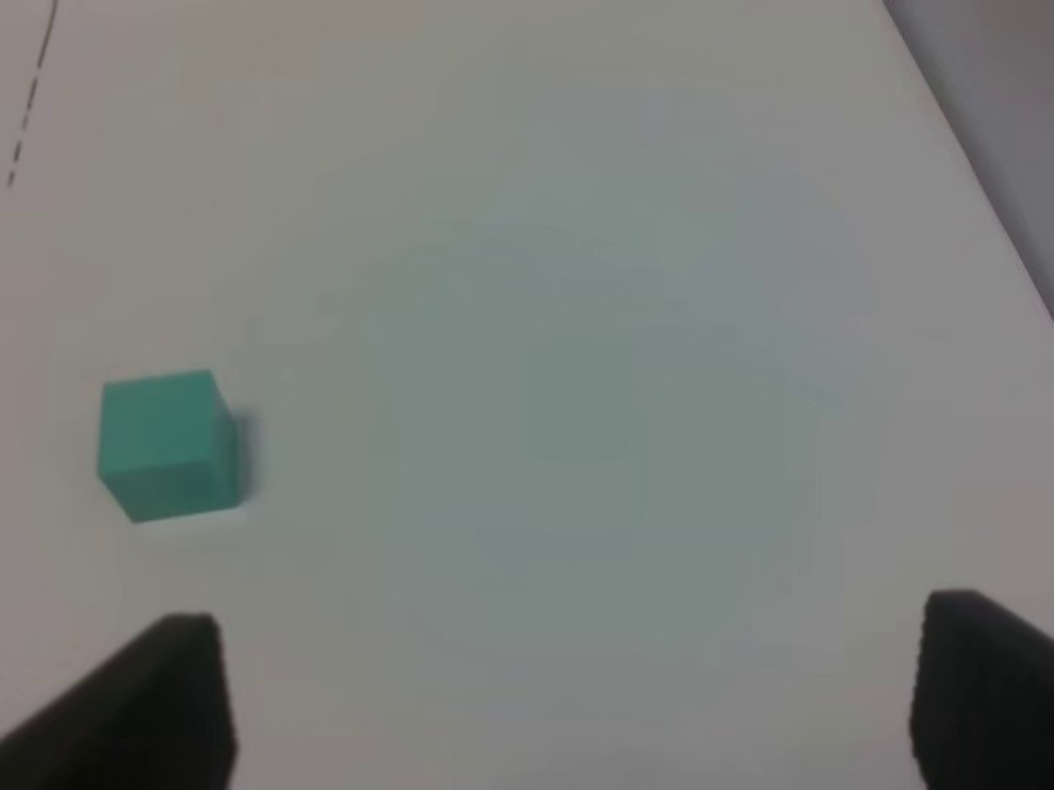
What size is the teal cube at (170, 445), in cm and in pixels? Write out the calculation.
True size ≈ 5.6 cm
Edge pixels: (161, 375), (180, 515)
Apparent size = √((180 - 161)² + (515 - 375)²) = 141 px
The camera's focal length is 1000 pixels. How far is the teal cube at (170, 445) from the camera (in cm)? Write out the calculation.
Distance = focal length × true size / apparent size = 1000 × 5.6 / 141 = 39.7 cm
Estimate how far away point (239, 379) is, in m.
0.444
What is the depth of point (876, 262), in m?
0.494
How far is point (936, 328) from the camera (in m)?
0.469
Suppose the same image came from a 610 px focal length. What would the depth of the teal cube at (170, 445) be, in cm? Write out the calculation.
Distance = focal length × true size / apparent size = 610 × 5.6 / 141 = 24.2 cm
